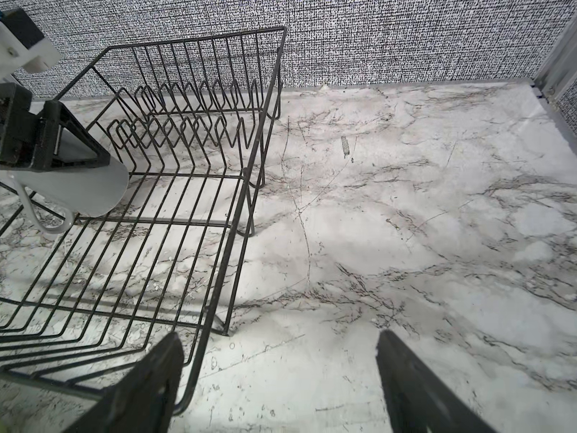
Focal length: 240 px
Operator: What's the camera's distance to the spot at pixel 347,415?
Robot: about 21.6 centimeters
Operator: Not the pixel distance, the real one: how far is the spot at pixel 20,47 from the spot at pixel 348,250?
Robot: about 37.7 centimeters
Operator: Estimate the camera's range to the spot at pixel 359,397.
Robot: about 22.2 centimeters
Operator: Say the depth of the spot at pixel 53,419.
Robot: about 23.5 centimeters
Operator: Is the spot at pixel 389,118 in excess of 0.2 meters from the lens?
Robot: yep
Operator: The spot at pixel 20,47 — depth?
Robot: about 20.6 centimeters
